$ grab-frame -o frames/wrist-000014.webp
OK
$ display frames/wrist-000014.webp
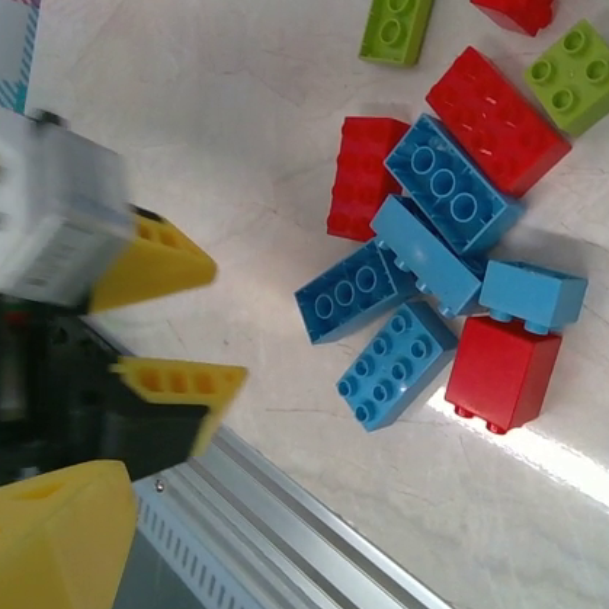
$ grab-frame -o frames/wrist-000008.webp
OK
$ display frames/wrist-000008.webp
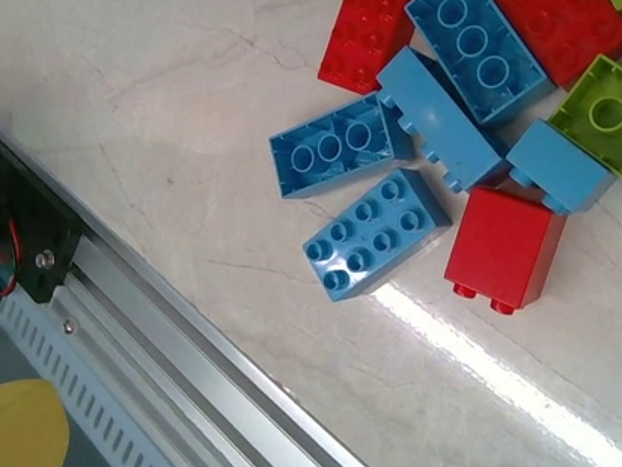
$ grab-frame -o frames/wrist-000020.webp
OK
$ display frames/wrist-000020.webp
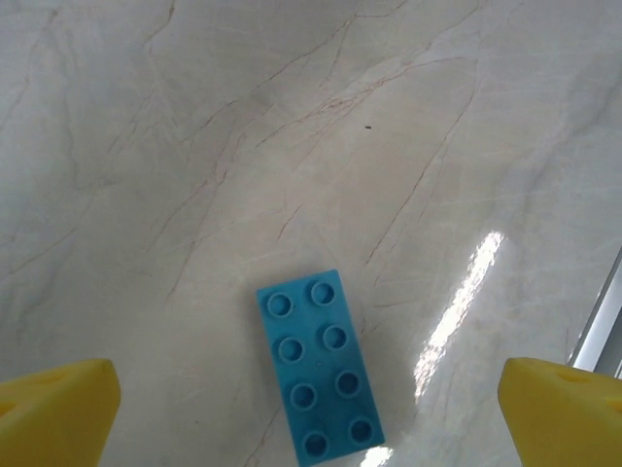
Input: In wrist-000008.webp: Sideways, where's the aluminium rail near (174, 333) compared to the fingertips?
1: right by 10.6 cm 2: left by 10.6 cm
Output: 2
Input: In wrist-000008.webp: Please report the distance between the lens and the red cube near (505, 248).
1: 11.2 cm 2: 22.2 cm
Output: 2
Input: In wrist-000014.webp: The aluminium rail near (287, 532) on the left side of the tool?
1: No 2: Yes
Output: 2
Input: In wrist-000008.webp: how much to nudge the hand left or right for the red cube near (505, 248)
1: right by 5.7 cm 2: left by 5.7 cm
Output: 1
